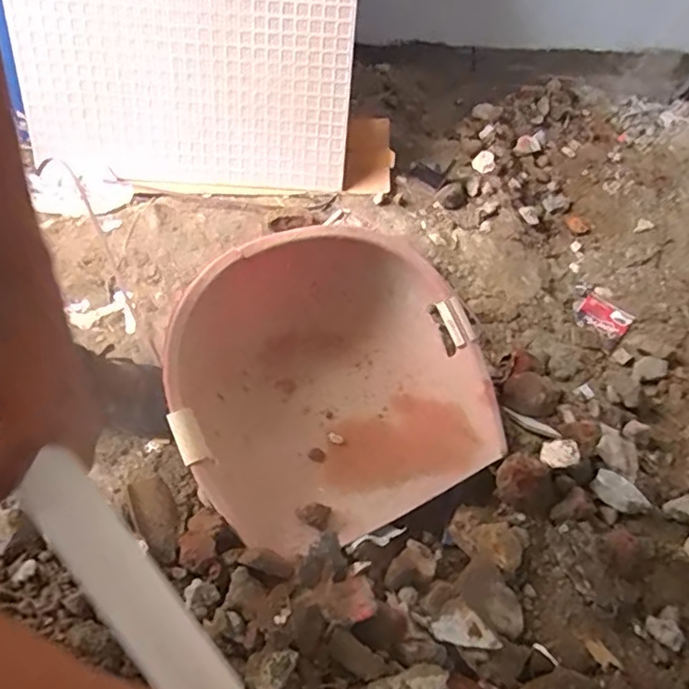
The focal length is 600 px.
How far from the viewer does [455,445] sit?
84.7 centimetres

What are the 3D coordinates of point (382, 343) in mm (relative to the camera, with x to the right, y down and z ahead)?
(58, -1, 921)

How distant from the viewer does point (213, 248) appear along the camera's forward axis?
1052 mm

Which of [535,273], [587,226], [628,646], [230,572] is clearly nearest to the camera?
[230,572]

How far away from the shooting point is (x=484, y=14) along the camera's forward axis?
4.493 ft

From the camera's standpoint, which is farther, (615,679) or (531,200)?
(531,200)

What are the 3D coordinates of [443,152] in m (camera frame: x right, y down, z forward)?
(0.214, -0.416, 1.314)

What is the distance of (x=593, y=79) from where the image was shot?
1479mm

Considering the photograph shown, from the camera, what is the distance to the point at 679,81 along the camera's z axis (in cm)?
145.4

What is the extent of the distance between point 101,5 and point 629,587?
47.72 inches

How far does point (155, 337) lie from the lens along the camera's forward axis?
944 mm

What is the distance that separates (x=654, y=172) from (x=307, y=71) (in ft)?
2.696

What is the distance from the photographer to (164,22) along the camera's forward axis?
1012 millimetres

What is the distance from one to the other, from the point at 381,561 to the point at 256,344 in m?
0.360

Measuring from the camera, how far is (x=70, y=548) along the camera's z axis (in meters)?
0.379

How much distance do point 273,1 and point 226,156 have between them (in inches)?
10.55

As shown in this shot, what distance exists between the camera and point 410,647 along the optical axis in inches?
26.85

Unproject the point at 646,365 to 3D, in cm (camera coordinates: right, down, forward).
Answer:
(53.3, 3.8, 107.1)

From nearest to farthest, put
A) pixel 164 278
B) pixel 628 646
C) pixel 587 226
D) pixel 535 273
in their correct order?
pixel 628 646, pixel 164 278, pixel 535 273, pixel 587 226

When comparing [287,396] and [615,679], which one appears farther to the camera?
[287,396]

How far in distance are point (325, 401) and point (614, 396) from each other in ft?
1.583

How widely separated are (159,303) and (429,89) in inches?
32.47

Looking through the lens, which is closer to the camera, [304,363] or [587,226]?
[304,363]
